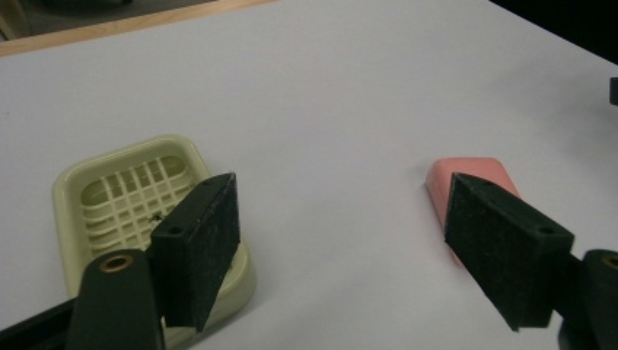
[request] Please report the distance between the lens and the pink soap bar seen at x=483, y=168. I need it in mm. Roughly is fine. Digits only.
[reply] 223
[request] Roughly how far is the surface at x=506, y=72 from the surface at x=456, y=324 in the actual scene (mm)? Roughly is fine. Digits only.
[reply] 297
[request] At what distance from the camera does the surface at x=363, y=298 appear (mm)? Roughly is fine. Digits only.
[reply] 189
[request] Is the surface at x=117, y=235 more in the foreground than the surface at x=506, y=72? Answer yes or no.
[reply] yes
[request] What depth would a depth sensor at the camera report for the surface at x=439, y=127 (mm)? Roughly is fine. Digits only.
[reply] 288
